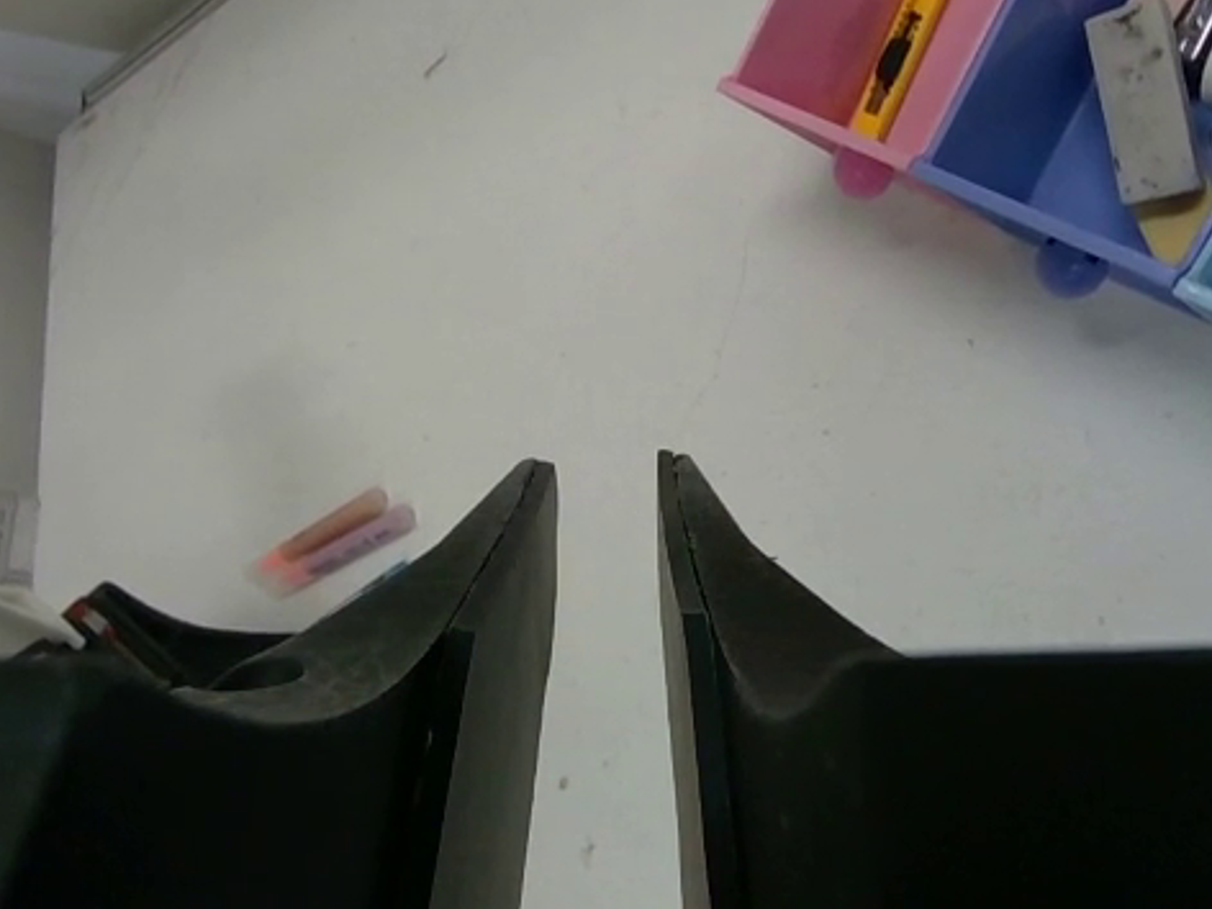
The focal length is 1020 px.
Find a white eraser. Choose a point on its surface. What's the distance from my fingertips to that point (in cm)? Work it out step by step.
Where the fingertips would meet: at (606, 477), depth ≈ 14.9 cm
White eraser: at (1131, 42), depth ≈ 27.6 cm
Ahead = object depth - fingertip depth = 27.6 - 14.9 = 12.7 cm
Right of the fingertips ≈ 13.9 cm
Down from the fingertips ≈ -10.3 cm
Straight-line distance = √(ahead² + right² + down²) = √(12.7² + 13.9² + (-10.3)²) = 21.5 cm
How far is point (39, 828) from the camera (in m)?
0.04
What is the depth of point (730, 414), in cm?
38.6
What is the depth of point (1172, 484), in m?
0.29
